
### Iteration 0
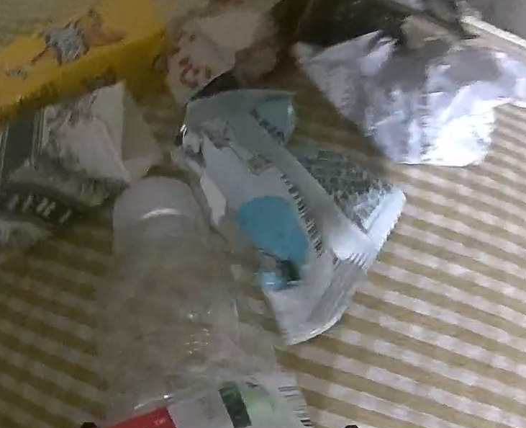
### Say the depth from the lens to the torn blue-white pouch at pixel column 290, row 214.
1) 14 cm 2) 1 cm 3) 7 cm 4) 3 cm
1

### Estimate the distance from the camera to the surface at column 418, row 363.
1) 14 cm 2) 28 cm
1

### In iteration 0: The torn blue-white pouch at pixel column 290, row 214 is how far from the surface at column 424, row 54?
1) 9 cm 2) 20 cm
1


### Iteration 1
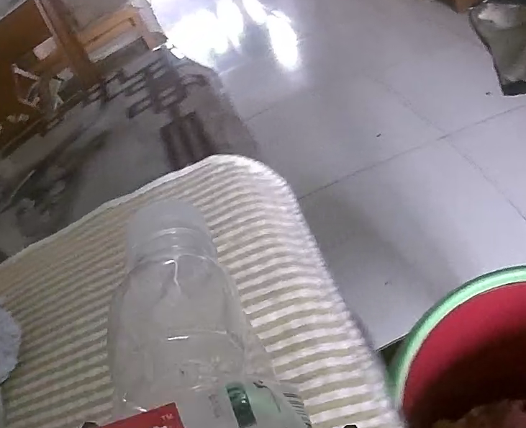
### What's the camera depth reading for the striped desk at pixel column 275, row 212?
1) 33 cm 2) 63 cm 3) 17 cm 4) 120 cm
1

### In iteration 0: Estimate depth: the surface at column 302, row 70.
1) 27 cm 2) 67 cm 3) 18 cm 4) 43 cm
3

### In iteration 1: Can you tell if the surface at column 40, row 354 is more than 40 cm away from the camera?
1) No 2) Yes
1


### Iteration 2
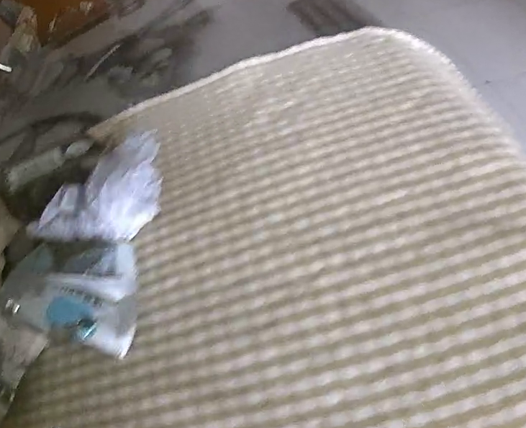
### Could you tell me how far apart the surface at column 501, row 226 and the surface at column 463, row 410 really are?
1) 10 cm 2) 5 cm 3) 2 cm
1

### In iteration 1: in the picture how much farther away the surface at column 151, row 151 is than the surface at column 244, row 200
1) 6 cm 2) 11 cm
2

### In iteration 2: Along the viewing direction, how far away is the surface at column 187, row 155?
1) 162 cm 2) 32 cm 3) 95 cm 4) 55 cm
2

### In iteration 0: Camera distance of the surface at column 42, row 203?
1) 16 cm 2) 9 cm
1

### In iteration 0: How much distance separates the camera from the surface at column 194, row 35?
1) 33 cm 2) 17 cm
2

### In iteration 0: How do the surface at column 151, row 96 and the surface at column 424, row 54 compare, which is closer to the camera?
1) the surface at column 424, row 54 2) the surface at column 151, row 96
1

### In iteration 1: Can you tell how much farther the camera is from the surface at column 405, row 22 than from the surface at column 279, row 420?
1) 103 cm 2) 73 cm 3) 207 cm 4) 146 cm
3

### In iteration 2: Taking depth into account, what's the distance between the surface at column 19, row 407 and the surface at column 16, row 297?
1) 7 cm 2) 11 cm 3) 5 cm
1

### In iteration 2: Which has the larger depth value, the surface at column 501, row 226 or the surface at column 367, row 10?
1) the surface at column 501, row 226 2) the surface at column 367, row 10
2

